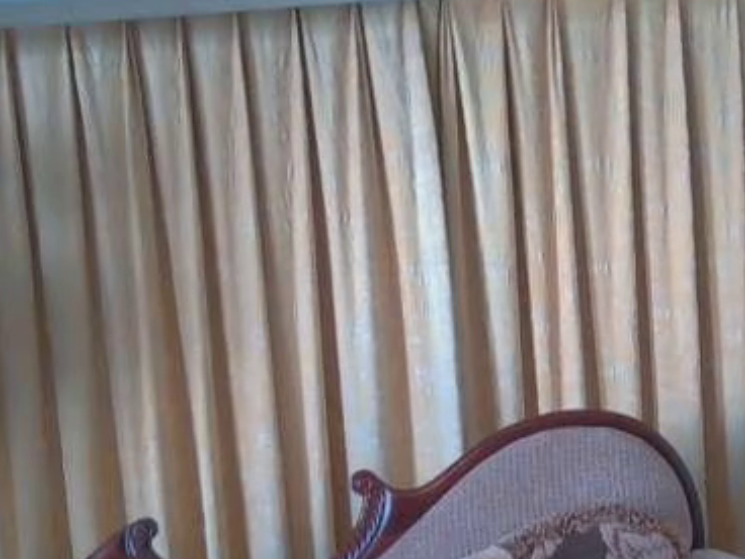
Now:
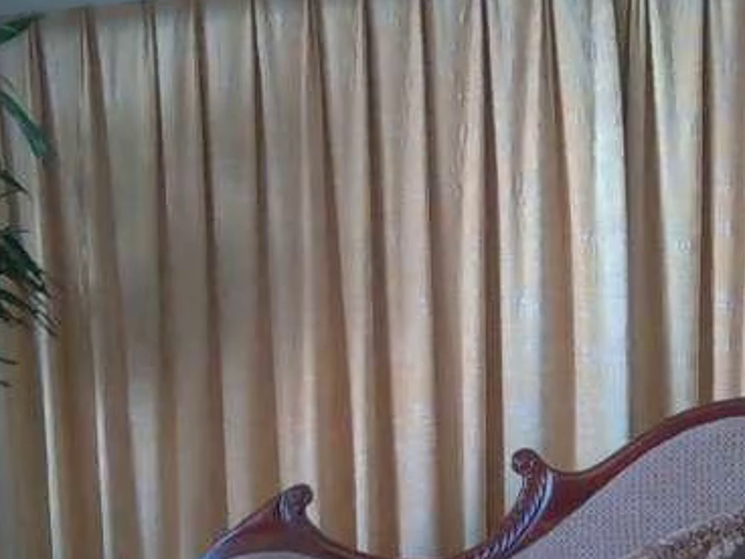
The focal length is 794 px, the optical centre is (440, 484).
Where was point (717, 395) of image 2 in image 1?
[541, 410]
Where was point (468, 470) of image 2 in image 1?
[315, 494]
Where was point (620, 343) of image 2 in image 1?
[450, 366]
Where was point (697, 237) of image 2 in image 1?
[513, 267]
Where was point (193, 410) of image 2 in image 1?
[28, 450]
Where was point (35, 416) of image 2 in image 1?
out of view
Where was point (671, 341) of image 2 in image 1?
[496, 362]
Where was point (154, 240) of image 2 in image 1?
out of view
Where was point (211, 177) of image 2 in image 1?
[34, 214]
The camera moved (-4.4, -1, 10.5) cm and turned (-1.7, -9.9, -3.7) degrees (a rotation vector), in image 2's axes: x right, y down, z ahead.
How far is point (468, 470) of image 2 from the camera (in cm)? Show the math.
Match in image 1: (315, 494)
Lens distortion: small
Corrected for the turn = (315, 494) rotated by (1.7, 9.9, 3.7) degrees = (453, 467)
Shift in x = 453 − 468 = -15 px
Pixels from centre = 453 − 440 = 13 px
Depth = (focal length × move right − pixels from centre × move ahead) / shift = (794 × (-4.4) − 13 × 10.5) / (-15) = (-3493.6 − 136.5) / (-15) = -3630.1 / (-15) = 242.0 cm
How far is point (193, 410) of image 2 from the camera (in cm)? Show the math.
Match in image 1: (28, 450)
Lens distortion: small
Corrected for the turn = (28, 450) rotated by (1.7, 9.9, 3.7) degrees = (192, 409)
Shift in x = 192 − 193 = -1 px, too small to triangulate
Depth by eye ≈ 254.4 cm
